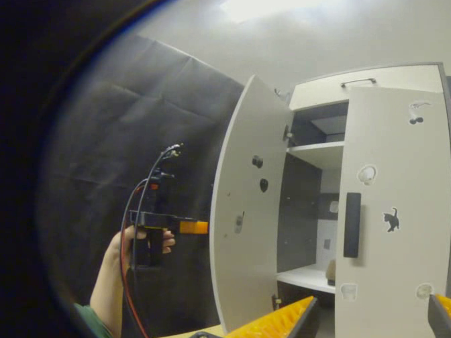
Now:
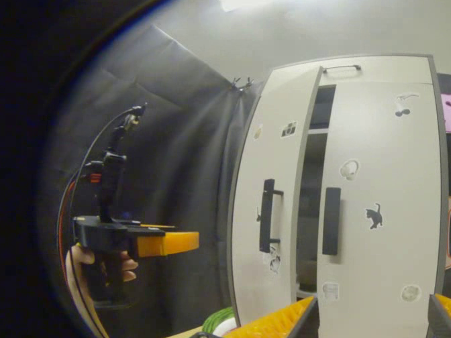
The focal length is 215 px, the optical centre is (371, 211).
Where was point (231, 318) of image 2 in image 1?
hidden
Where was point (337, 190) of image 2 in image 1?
[357, 195]
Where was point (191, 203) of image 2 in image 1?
hidden
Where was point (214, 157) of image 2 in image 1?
hidden
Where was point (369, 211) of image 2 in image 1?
[386, 215]
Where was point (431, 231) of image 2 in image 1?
[443, 232]
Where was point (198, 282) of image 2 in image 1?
hidden
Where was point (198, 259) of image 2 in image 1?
hidden
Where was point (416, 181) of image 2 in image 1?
[429, 186]
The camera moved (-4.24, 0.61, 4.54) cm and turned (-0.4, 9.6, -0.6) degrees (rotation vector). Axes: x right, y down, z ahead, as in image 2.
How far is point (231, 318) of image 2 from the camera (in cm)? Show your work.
In image 1: hidden, so can't triangulate
Depth by eye ≈ 54.3 cm
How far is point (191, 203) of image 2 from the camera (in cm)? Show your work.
In image 1: hidden, so can't triangulate
Depth by eye ≈ 67.5 cm
